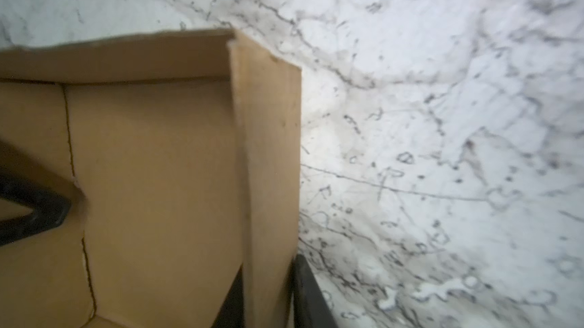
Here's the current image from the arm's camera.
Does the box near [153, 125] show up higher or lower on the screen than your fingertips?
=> Higher
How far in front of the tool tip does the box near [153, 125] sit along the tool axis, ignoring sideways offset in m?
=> 0.036 metres
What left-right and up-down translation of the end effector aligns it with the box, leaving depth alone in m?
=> Left 0.056 metres, then up 0.044 metres
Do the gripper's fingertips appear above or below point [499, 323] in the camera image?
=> Above
